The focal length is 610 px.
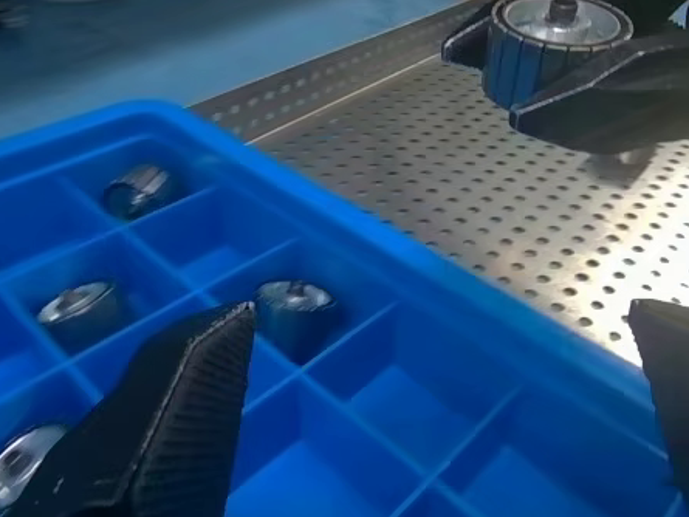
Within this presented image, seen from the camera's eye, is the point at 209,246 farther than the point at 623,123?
Yes

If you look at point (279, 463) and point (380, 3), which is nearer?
point (279, 463)

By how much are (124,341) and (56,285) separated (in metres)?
0.054

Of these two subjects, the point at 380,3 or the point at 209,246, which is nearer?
the point at 209,246

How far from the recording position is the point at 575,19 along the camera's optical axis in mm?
160

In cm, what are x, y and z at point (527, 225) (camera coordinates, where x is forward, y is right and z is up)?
(34.0, 10.3, 1.9)

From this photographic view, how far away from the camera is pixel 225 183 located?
28.7cm

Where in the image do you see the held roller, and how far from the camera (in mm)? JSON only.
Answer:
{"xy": [558, 22], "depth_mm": 159}

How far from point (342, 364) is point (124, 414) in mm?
154

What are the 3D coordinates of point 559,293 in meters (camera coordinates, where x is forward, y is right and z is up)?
(0.295, 0.106, -0.017)

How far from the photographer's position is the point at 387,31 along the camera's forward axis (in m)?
0.482

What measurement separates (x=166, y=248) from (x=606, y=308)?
0.683 feet

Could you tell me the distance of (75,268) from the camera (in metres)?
0.254

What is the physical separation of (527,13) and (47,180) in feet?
0.735

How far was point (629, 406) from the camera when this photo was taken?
18.1 cm

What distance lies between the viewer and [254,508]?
0.195 metres

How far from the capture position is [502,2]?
0.563 feet

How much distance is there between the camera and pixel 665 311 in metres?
0.090
